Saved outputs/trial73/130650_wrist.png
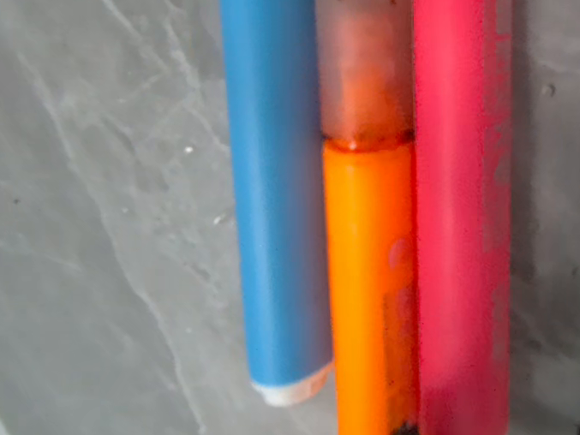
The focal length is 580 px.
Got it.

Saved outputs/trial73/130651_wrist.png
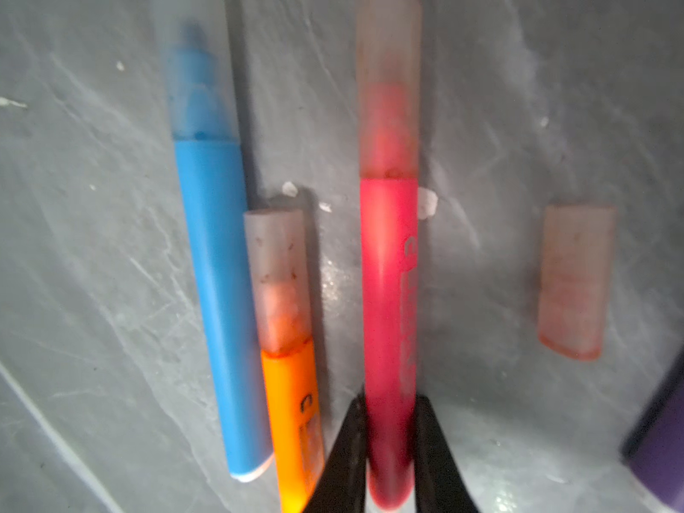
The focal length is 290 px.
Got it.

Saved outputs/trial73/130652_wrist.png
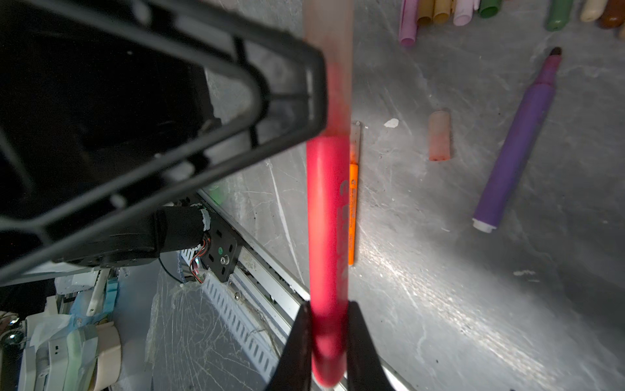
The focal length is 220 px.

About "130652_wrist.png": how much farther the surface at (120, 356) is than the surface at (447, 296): 13.5 in
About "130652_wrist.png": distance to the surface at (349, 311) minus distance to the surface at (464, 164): -3.8 in
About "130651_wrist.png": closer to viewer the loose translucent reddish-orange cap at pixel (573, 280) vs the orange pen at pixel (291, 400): The loose translucent reddish-orange cap
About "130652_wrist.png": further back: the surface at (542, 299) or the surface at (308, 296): The surface at (308, 296)
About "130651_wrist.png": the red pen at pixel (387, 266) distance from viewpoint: 2.7 in
